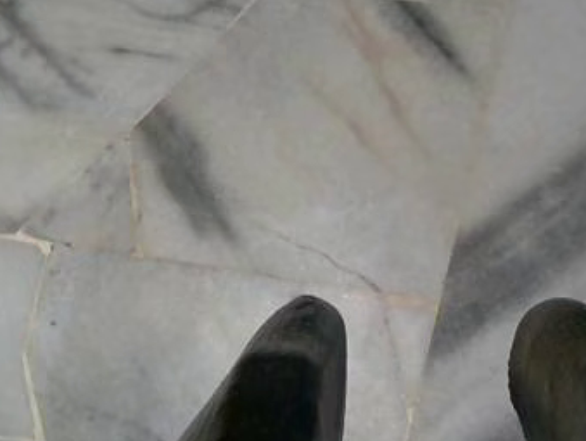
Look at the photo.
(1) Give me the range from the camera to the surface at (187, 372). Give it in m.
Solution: ~0.686 meters
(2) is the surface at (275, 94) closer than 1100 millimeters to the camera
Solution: Yes
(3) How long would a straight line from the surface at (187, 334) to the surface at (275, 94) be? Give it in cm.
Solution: ~26.6 centimeters
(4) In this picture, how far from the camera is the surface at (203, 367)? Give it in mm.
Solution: ~685 millimeters
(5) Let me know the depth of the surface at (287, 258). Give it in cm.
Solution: ~70.9 centimeters
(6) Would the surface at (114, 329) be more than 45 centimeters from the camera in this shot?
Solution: Yes
